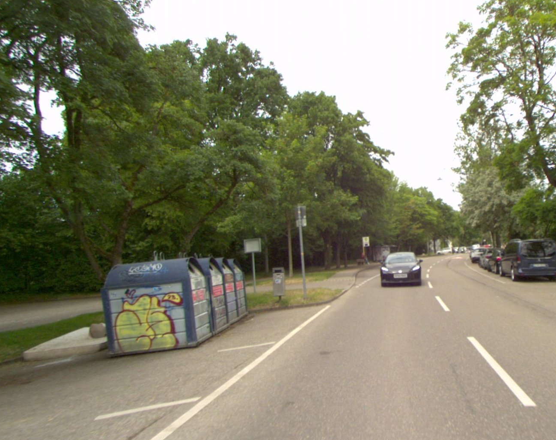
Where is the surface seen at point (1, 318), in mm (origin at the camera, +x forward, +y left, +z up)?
(18261, 10052, -3915)

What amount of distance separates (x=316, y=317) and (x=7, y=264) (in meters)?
20.6

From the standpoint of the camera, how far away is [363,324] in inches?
340

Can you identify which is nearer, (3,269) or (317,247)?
(3,269)

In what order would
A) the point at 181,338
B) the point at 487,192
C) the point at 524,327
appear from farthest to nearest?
the point at 487,192, the point at 181,338, the point at 524,327

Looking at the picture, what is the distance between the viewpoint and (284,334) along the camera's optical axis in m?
8.41

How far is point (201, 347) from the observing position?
793 cm

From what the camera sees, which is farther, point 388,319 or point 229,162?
point 229,162

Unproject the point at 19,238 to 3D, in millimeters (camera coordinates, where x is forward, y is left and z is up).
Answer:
(24386, 12446, -1148)

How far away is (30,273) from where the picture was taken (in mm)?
25304

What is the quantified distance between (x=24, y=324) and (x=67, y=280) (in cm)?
984

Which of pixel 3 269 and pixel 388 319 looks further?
pixel 3 269

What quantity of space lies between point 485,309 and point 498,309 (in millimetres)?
419

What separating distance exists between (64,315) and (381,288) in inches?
482

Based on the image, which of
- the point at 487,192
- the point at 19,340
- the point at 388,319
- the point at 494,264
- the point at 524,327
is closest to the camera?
the point at 524,327

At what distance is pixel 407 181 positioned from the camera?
65.4 m

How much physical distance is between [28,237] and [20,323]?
30.5 ft

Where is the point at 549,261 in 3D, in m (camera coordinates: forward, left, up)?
(13.88, -11.28, -1.64)

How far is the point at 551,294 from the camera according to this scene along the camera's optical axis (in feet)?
38.6

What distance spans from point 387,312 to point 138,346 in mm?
6088

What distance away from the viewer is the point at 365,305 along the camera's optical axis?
11798 millimetres

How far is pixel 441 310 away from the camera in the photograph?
10074 millimetres

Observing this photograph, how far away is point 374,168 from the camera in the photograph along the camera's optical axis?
34607 mm
